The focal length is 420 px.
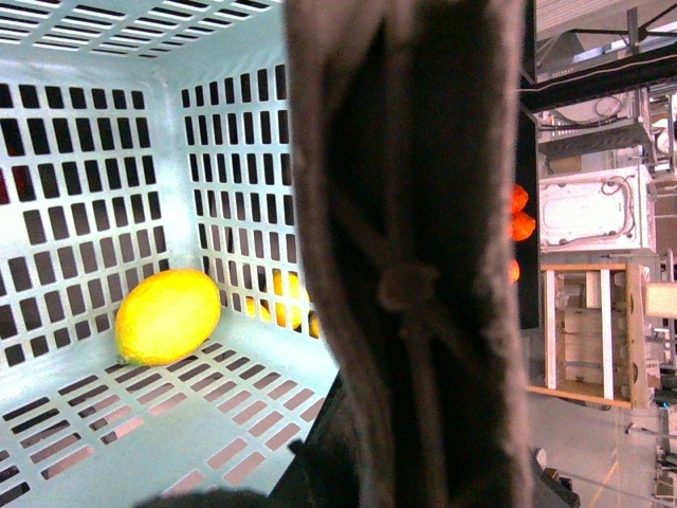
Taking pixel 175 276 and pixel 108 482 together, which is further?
pixel 175 276

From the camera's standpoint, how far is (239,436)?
0.823ft

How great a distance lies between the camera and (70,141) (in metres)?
0.275

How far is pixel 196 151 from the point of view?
11.97 inches

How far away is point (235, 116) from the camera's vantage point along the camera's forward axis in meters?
0.291

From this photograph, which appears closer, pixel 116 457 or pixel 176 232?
pixel 116 457

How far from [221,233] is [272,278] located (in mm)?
57

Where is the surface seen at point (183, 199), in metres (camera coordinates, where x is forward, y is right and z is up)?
(0.343, -0.126, 0.049)

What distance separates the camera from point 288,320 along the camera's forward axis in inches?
12.58

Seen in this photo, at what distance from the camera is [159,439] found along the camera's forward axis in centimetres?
25.1

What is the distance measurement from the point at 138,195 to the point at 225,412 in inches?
6.81

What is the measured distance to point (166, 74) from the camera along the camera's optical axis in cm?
30.9

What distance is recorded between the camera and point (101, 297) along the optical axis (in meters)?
0.311

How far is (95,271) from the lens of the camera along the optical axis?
0.302 m

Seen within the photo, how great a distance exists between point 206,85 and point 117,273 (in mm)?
154

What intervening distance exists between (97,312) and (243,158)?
16.4 centimetres

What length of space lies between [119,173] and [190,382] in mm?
159

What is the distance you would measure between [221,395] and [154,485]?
0.072 meters

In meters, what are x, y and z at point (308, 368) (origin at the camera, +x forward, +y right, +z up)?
(0.307, -0.021, -0.079)

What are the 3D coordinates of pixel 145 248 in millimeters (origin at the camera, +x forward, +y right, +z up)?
(327, -150, 9)
